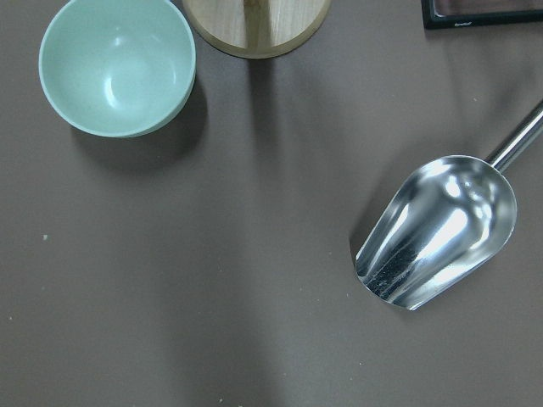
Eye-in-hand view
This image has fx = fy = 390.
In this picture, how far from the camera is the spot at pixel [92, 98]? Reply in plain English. The spot at pixel [92, 98] sits 14.4 inches from the camera.
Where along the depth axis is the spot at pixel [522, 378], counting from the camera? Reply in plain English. The distance between the lens and the spot at pixel [522, 378] is 14.2 inches.
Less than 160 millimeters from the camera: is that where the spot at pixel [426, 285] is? No.
